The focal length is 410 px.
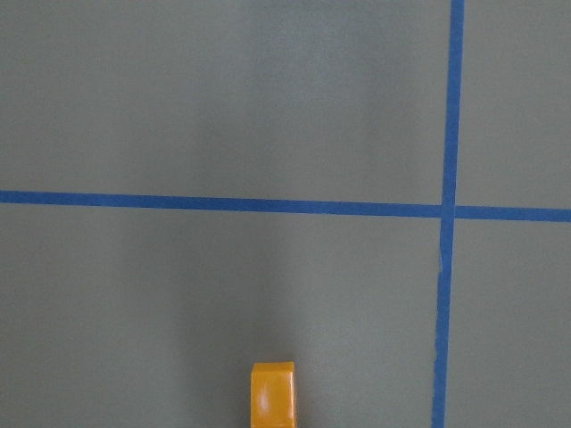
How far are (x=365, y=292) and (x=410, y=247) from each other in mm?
49

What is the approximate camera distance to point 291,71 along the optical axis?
1.039 ft

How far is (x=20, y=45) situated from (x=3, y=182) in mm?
109

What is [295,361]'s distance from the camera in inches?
12.73

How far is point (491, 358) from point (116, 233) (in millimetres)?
307

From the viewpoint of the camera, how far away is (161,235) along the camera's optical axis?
1.064 feet

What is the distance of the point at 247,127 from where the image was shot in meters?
0.319

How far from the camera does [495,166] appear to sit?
31.3 centimetres

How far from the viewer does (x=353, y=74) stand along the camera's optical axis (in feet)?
1.033

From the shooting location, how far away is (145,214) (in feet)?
1.064

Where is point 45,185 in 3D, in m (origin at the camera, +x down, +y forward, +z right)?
(-0.021, 0.327, -0.191)

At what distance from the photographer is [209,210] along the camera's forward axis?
1.057 ft

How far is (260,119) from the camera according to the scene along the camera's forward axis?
31.9 centimetres

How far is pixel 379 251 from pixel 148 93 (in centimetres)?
21.8

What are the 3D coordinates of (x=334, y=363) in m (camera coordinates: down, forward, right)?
(0.118, 0.322, 0.037)

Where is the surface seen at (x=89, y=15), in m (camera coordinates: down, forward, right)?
(-0.154, 0.321, -0.154)

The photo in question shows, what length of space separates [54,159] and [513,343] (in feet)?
1.263

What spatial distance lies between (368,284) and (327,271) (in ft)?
0.109
